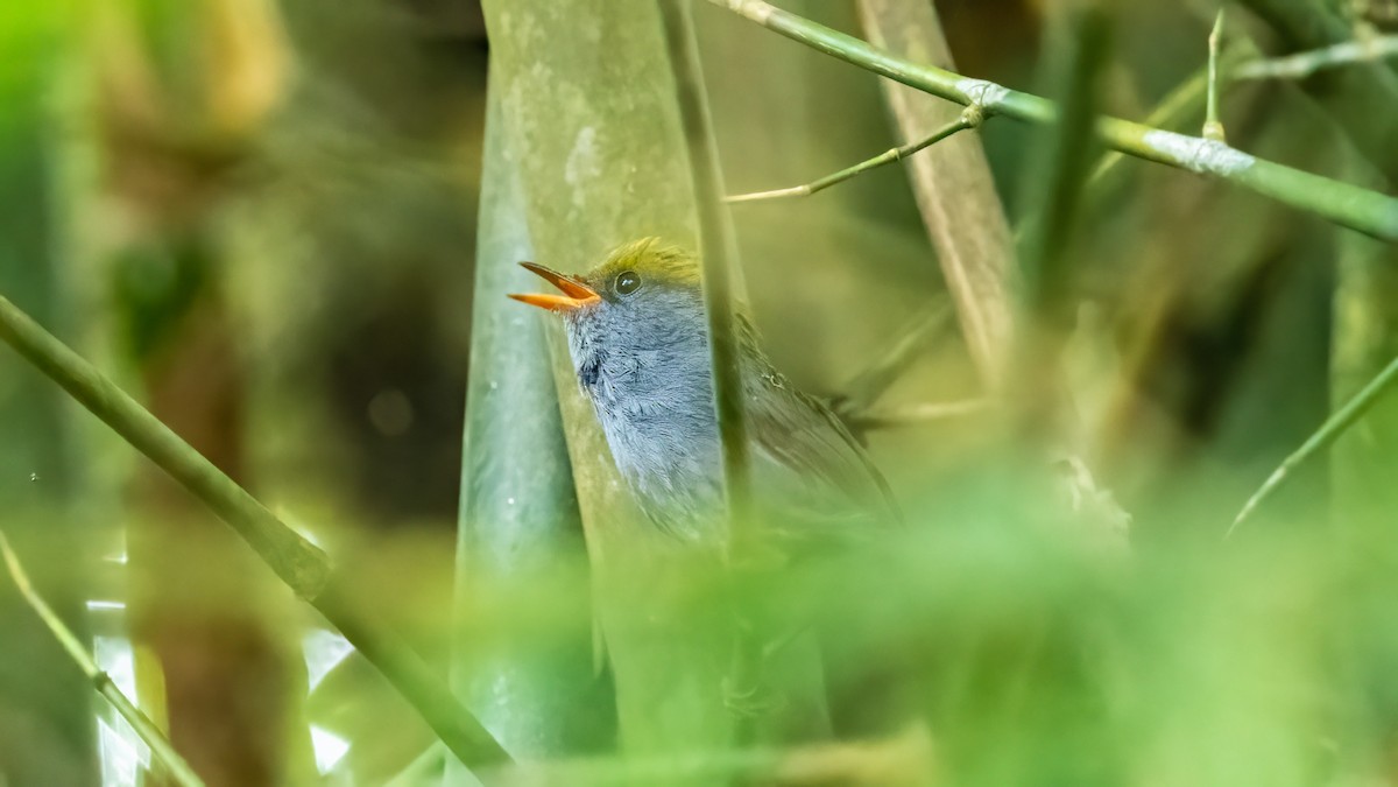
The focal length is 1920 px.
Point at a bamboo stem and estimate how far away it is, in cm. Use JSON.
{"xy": [867, 164], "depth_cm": 32.0}
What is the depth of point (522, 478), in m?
0.386
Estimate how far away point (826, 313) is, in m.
0.447
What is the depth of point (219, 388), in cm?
47.2
